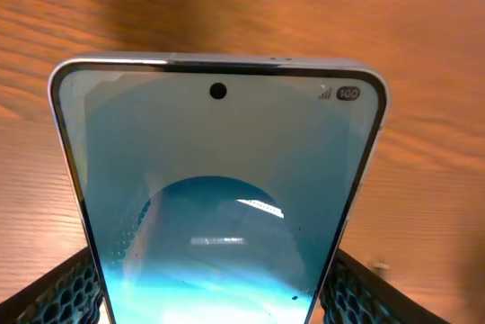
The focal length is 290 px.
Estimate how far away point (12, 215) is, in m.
0.226
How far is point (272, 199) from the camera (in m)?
0.074
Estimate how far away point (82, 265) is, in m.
0.084
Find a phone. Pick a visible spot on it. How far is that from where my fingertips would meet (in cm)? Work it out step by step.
Where the fingertips would meet: pixel (204, 266), depth ≈ 9.5 cm
Phone: pixel (218, 143), depth ≈ 6.6 cm
Forward = object depth - fingertip depth = 6.6 - 9.5 = -2.9 cm
Right of the fingertips ≈ 0.3 cm
Down from the fingertips ≈ -3.8 cm
Distance = sqrt(forward^2 + right^2 + down^2) = sqrt((-2.9)^2 + 0.3^2 + (-3.8)^2) = 4.8 cm
